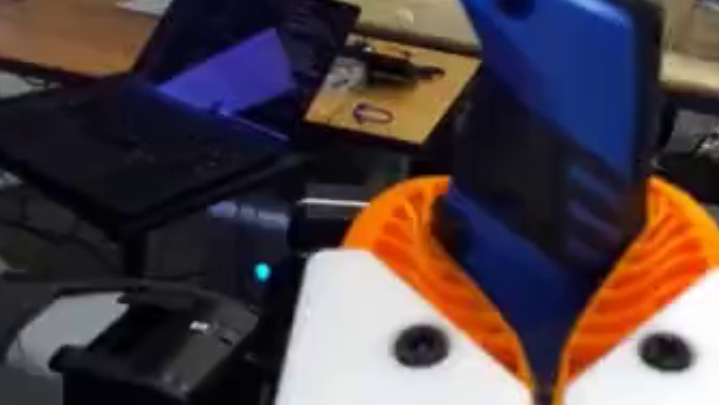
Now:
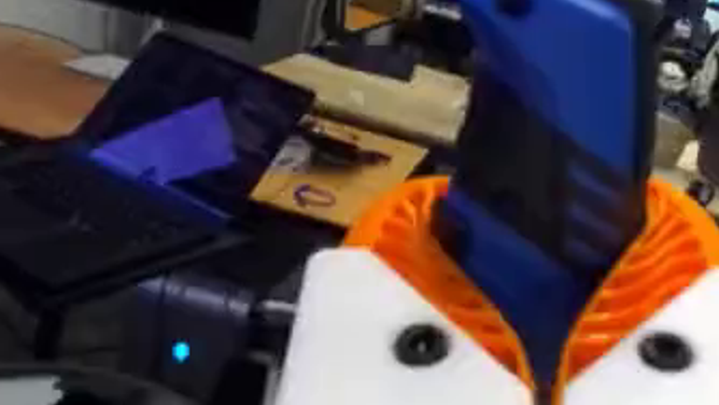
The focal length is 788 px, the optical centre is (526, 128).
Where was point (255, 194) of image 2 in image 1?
[310, 115]
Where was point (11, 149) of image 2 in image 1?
[74, 89]
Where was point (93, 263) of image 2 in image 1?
[163, 191]
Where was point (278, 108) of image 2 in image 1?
[324, 28]
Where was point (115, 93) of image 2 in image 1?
[164, 29]
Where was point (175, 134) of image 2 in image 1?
[228, 62]
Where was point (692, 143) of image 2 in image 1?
out of view
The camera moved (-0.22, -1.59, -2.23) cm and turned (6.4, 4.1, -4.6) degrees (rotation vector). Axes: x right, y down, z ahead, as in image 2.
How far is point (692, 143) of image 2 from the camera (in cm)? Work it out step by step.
In image 1: out of view, so can't triangulate
Depth ≈ 259.7 cm
